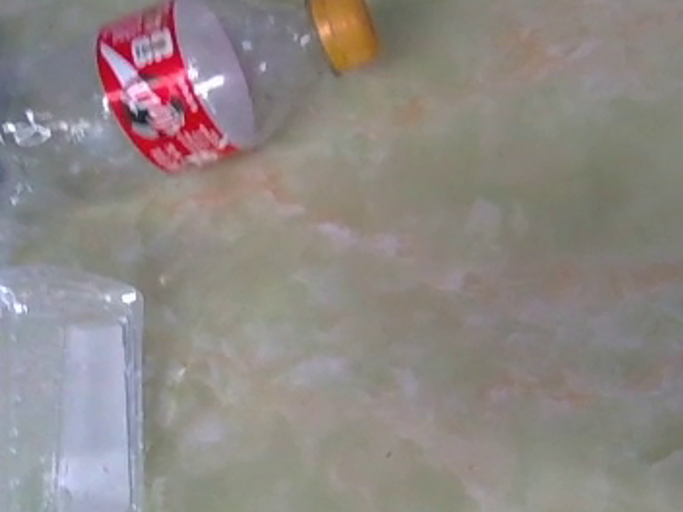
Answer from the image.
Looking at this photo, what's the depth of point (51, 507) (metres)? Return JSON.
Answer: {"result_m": 0.25}
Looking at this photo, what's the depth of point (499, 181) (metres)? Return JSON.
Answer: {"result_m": 0.28}
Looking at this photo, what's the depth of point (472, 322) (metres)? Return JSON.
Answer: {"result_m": 0.26}
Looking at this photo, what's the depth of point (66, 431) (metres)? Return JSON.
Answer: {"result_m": 0.26}
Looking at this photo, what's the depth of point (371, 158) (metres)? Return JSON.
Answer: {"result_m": 0.30}
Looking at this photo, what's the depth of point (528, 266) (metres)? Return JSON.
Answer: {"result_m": 0.26}
